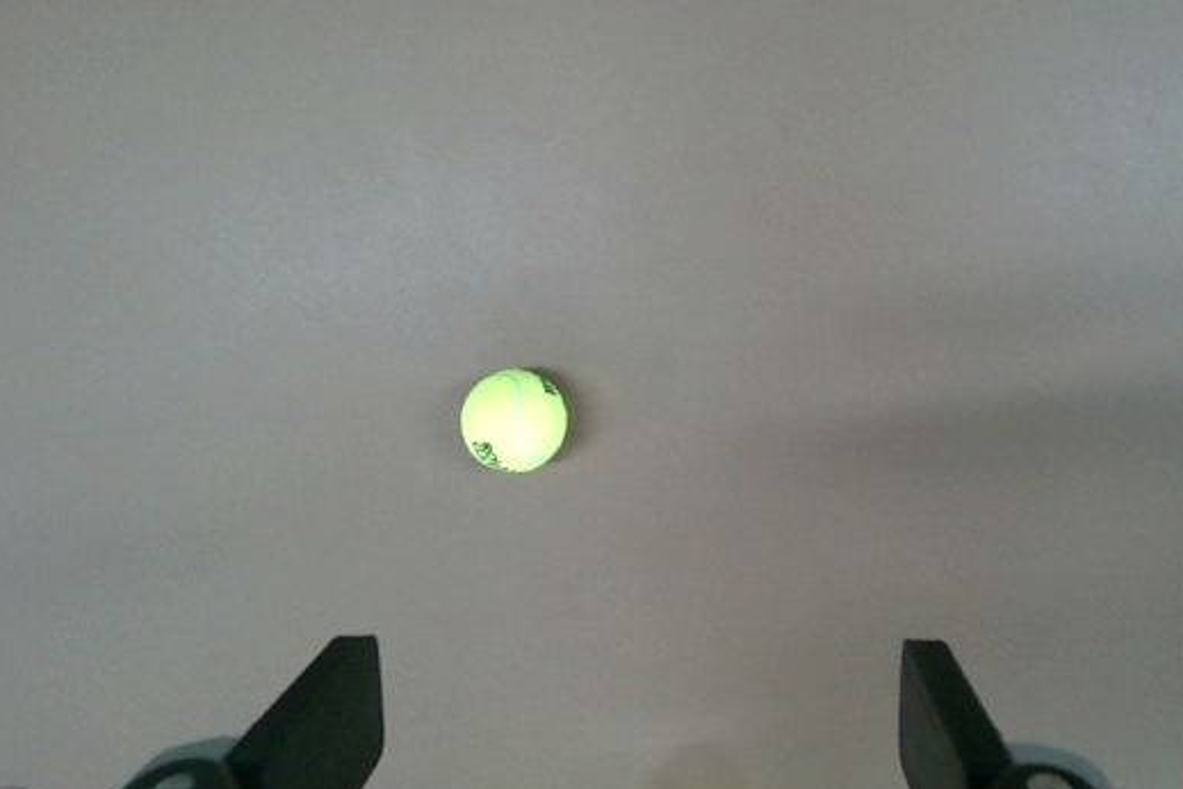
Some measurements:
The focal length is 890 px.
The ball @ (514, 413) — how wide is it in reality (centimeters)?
6.8
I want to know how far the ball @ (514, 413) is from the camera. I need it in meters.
0.575
